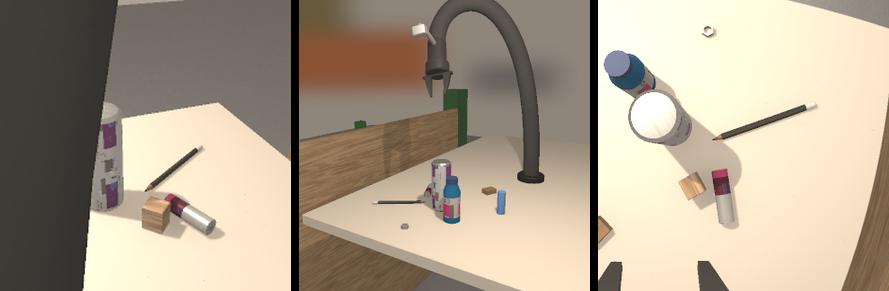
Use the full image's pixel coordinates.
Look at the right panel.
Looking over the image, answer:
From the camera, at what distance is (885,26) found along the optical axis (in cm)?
131.8

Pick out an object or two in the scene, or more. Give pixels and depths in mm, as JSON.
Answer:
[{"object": "nut", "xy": [707, 34], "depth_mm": 446}, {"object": "pencil", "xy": [766, 120], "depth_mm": 449}, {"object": "can", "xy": [659, 119], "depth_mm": 315}, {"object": "block", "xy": [692, 185], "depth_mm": 415}, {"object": "battery", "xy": [723, 196], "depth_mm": 430}, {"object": "bottle", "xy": [628, 72], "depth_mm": 343}]

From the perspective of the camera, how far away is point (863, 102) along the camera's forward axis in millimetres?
467

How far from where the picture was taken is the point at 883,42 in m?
0.472

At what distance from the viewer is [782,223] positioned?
0.455 m

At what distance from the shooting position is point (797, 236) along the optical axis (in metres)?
0.456

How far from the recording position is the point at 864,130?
46.6 cm
